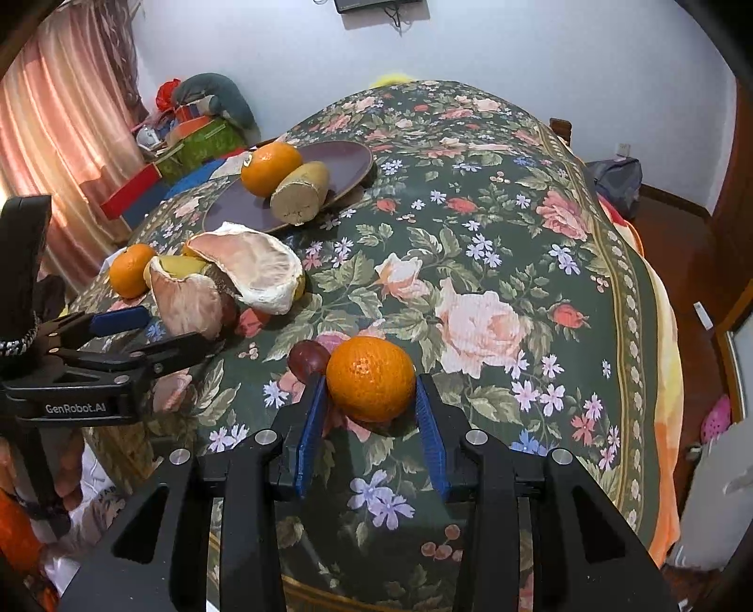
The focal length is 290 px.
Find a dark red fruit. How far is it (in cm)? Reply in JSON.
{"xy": [308, 359], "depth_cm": 13.0}
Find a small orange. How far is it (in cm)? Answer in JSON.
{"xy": [130, 271], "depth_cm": 21.5}
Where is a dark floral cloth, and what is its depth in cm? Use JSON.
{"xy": [494, 236], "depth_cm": 18.7}
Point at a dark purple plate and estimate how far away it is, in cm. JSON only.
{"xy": [348, 160], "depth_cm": 27.7}
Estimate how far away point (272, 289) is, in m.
0.153
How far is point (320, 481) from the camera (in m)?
0.105
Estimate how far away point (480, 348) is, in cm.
14.2
